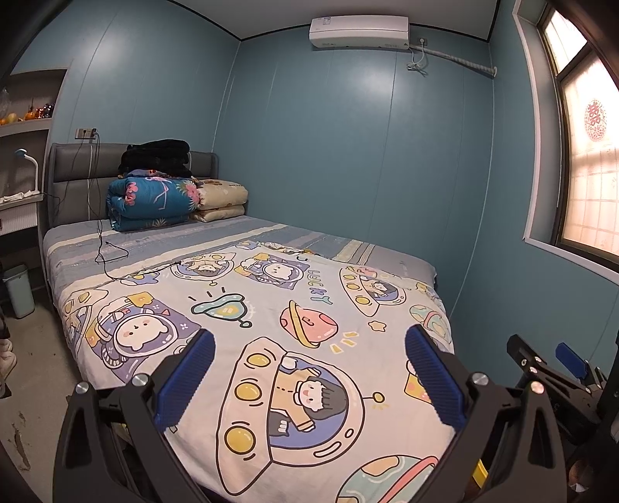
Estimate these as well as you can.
pixel (398, 264)/pixel (203, 187) farther from lens: pixel (203, 187)
pixel (131, 224) distance from viewpoint: 1.2 metres
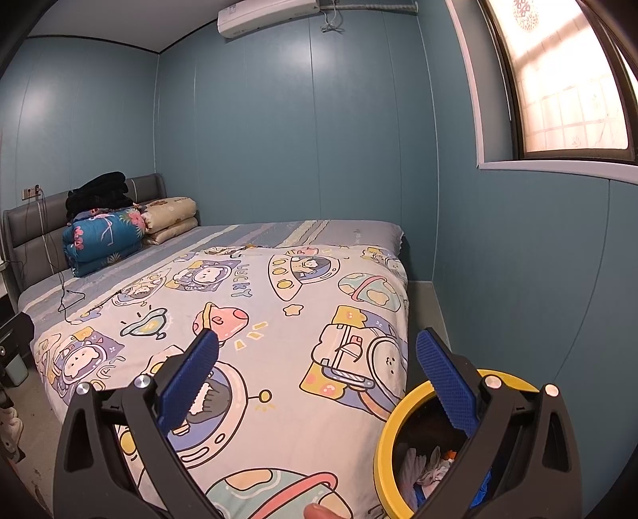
pixel (416, 294)/pixel (188, 377) farther from lens: pixel (416, 294)
pixel (349, 205) distance from viewpoint: 1.7 metres
